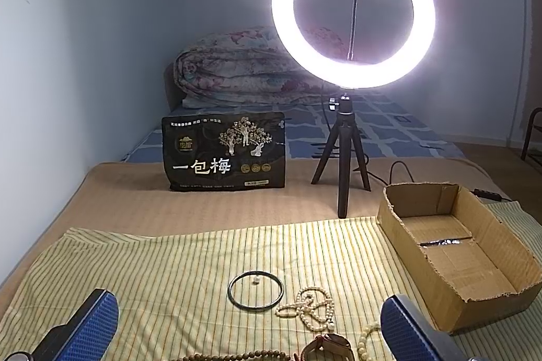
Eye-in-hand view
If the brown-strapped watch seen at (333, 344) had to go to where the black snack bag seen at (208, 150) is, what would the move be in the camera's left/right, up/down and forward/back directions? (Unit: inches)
6.3in left, 9.7in up and 12.2in forward
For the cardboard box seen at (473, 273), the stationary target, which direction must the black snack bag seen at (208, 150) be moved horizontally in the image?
Right
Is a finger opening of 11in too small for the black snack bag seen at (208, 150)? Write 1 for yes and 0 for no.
0
